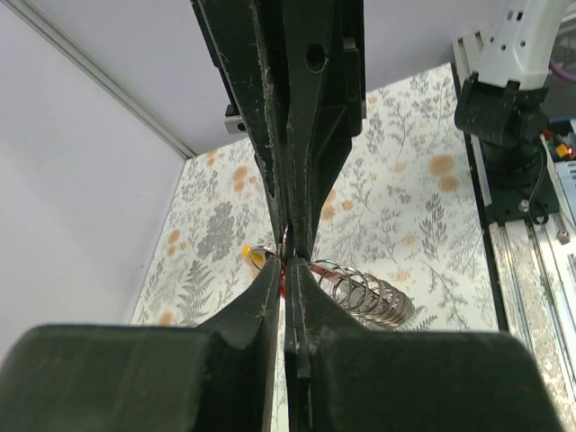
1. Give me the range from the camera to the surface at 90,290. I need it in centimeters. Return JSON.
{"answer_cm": 73.1}
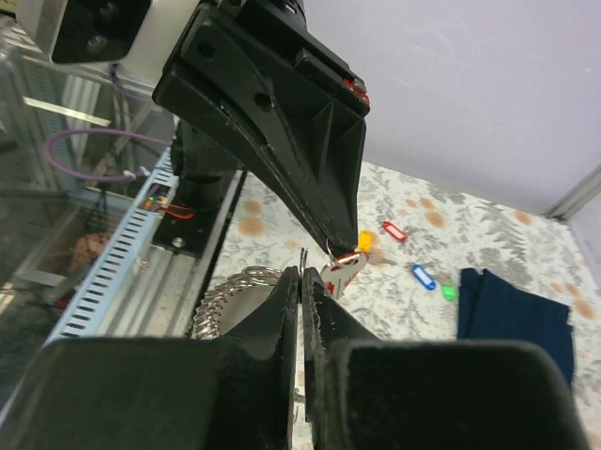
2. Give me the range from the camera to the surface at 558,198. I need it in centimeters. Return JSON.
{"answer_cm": 84.7}
